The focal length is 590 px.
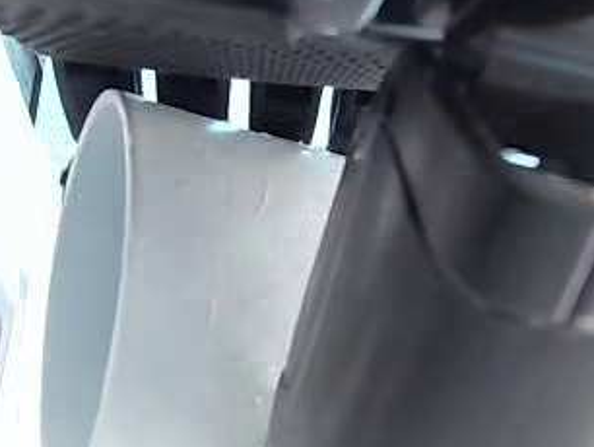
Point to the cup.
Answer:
[167, 308]

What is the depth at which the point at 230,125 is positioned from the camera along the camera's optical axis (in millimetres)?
101

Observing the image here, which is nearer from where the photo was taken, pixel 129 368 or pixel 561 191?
pixel 561 191

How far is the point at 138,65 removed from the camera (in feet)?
0.293

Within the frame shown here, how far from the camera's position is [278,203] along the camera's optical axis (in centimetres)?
9.3

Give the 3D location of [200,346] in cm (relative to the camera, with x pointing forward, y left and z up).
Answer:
(8.5, 1.4, -1.8)

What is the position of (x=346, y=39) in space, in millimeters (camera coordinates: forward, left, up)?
(61, -5, 19)

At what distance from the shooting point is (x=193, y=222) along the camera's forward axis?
8.7 cm

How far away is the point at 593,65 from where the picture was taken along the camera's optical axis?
0.055 m

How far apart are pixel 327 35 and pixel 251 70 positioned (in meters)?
0.027

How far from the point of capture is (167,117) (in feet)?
0.321

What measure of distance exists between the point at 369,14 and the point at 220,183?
0.043 m

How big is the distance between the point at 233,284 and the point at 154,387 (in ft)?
0.061

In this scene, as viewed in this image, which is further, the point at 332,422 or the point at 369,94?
the point at 369,94

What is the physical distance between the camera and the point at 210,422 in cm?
8.6

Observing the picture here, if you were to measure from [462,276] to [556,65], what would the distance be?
0.070 feet

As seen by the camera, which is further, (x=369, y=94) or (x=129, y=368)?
(x=369, y=94)

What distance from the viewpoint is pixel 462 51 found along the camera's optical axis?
0.055 meters
